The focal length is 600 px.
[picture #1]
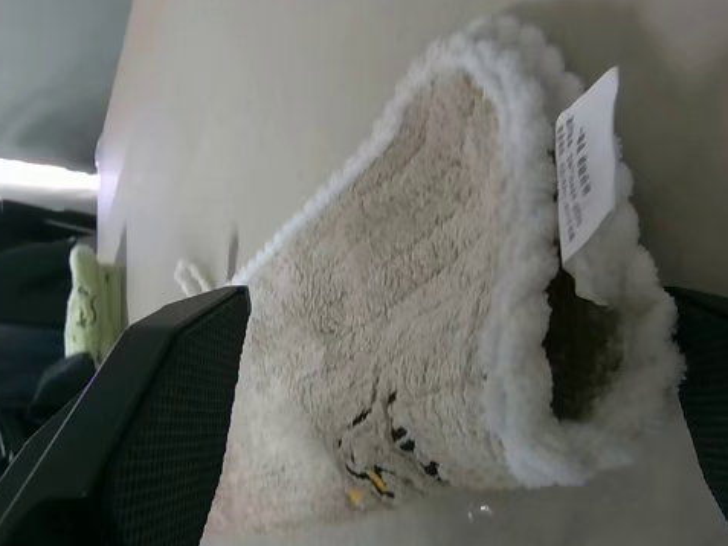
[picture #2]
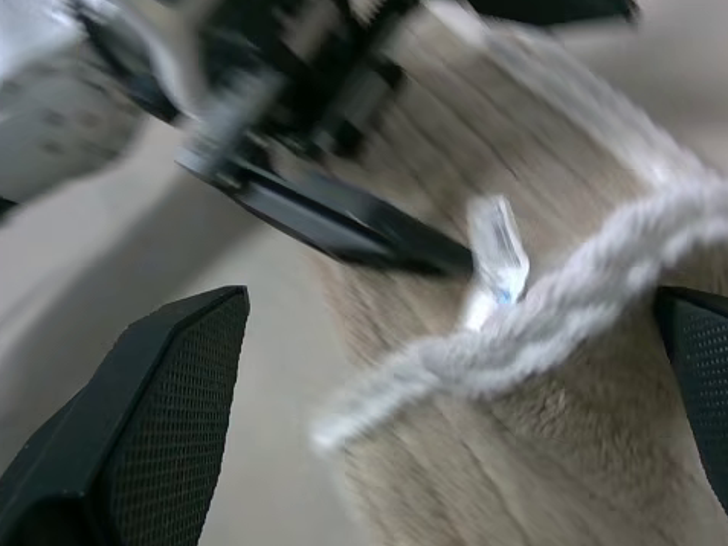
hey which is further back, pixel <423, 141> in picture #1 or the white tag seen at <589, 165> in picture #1 Pixel <423, 141> in picture #1
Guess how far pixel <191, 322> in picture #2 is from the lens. 0.08 m
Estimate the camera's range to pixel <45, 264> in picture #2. 0.33 m
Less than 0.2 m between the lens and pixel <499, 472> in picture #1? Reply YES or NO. YES
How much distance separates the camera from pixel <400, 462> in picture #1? 0.12 m
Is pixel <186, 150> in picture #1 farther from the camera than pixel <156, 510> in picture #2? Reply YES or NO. YES
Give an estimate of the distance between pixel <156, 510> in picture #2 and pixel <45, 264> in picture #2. 0.30 m
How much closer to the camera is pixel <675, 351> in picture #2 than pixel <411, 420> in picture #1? 0.02 m
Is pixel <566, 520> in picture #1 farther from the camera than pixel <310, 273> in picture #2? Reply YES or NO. NO
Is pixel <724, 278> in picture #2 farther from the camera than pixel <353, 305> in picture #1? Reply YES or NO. NO
